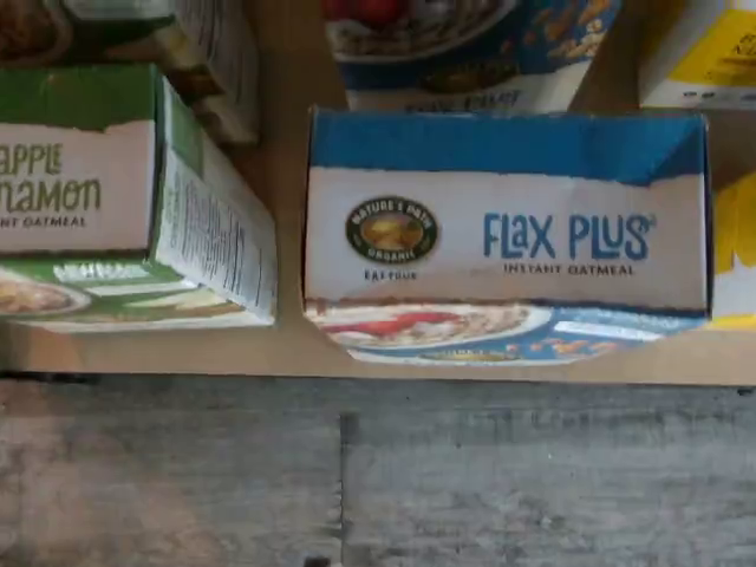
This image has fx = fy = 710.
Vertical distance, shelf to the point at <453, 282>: 7.8 inches
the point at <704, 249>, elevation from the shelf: 7.9 inches
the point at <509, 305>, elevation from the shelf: 7.9 inches
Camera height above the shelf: 16.5 inches
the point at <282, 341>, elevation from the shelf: 0.0 inches
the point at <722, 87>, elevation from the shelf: 1.6 inches
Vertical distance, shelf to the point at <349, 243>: 7.9 inches
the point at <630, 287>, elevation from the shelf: 7.9 inches
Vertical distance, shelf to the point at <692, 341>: 0.0 inches
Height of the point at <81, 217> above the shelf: 8.0 inches
